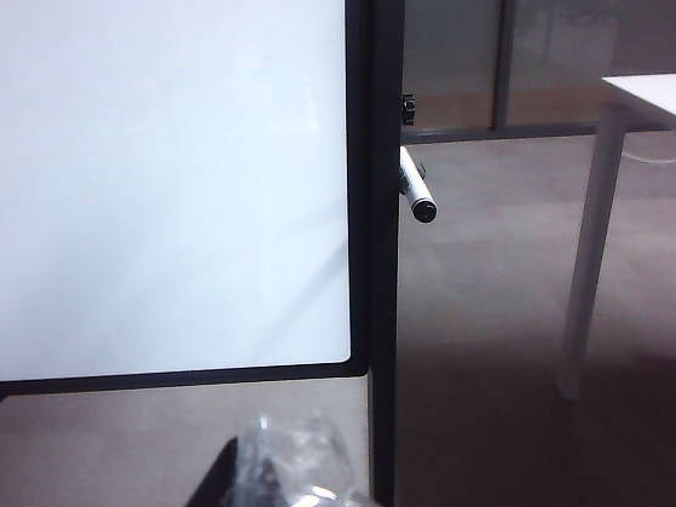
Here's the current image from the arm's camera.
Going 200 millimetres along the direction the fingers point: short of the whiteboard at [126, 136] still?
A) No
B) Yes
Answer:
B) Yes
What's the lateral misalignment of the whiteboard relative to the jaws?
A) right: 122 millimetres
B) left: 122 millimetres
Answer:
B) left: 122 millimetres
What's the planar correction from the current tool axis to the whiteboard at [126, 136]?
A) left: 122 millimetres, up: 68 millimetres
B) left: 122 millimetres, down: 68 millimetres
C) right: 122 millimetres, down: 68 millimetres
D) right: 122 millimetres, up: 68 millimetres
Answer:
B) left: 122 millimetres, down: 68 millimetres
